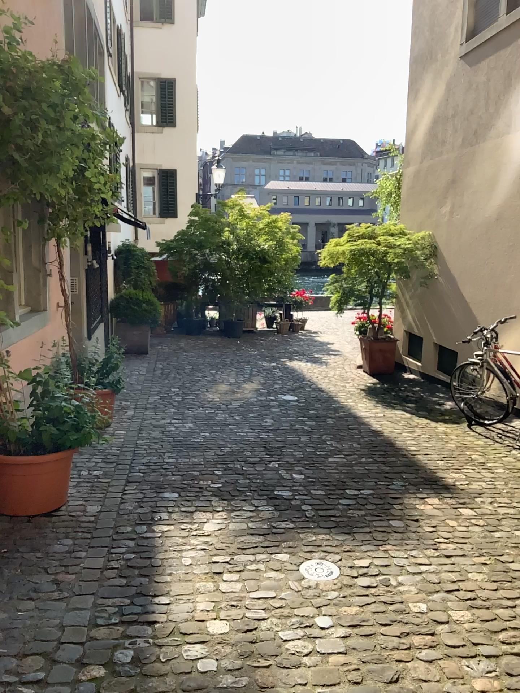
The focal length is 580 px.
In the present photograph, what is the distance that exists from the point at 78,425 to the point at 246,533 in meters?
1.20

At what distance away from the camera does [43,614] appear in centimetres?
233

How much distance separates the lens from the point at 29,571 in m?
2.67

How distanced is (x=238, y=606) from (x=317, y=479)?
1702 millimetres

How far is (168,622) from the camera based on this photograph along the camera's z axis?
2.28 m

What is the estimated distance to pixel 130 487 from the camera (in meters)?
3.74

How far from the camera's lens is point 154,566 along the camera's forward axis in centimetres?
273

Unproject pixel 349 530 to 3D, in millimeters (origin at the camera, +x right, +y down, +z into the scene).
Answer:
(486, 1026, 3197)

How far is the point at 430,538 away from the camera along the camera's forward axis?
3131 millimetres

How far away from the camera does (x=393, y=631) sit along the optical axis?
2.29 metres

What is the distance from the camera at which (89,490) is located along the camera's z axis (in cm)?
368

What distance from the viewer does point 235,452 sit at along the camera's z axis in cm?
458

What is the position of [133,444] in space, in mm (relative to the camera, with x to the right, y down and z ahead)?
(-1036, 803, 4680)

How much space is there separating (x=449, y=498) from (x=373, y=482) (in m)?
0.51

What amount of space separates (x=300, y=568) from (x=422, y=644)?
2.26 feet

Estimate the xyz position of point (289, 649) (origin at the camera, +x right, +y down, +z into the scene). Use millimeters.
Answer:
(106, 1128, 2143)
